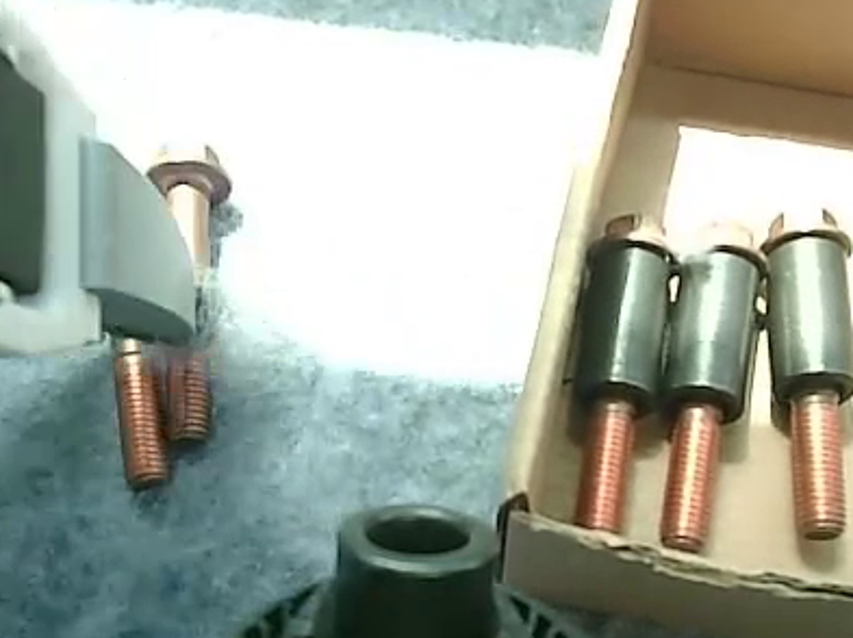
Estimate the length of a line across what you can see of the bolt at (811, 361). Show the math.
Actual size ≈ 7.2 cm
Endpoints: (806, 214), (819, 539)
Size in pixels = √((819 - 806)² + (539 - 214)²) = 325 px
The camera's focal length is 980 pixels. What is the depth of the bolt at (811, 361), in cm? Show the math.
Depth = focal length · actual size / size in pixels = 980 · 7.2 / 325 = 21.7 cm
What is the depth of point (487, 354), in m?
0.223
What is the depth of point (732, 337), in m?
0.204
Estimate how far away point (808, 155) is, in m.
0.247
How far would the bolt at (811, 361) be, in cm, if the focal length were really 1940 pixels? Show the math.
Depth = focal length · actual size / size in pixels = 1940 · 7.2 / 325 = 43.0 cm
